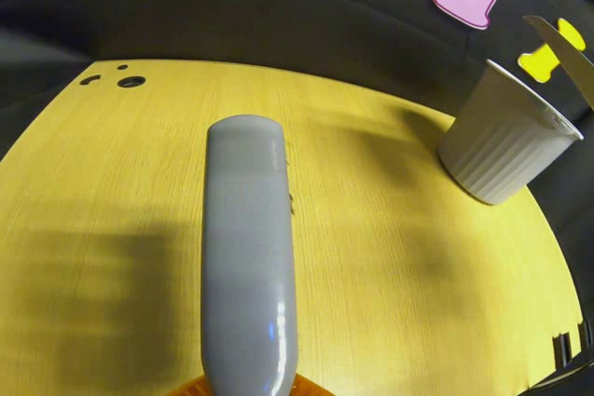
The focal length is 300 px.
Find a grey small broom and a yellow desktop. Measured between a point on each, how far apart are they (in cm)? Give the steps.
Grey small broom: at (246, 271), depth ≈ 11.1 cm
Yellow desktop: at (76, 290), depth ≈ 23.9 cm
Gap across the image ≈ 16.6 cm
Depth gap = 23.9 − 11.1 = 12.8 cm
Distance = √(gap across the image² + depth gap²) = √(16.6² + 12.8²) = 21.0 cm
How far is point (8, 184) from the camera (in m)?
0.28
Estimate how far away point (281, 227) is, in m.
0.12
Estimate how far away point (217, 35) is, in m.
0.45
